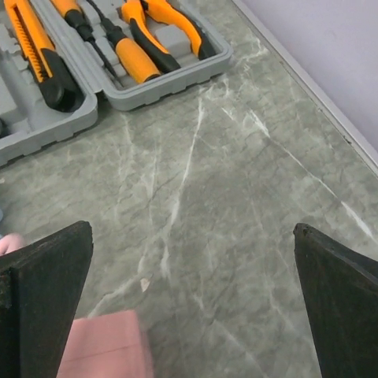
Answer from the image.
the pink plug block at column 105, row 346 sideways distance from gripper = left 37 mm
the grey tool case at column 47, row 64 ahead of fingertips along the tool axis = 171 mm
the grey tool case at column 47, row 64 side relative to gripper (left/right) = left
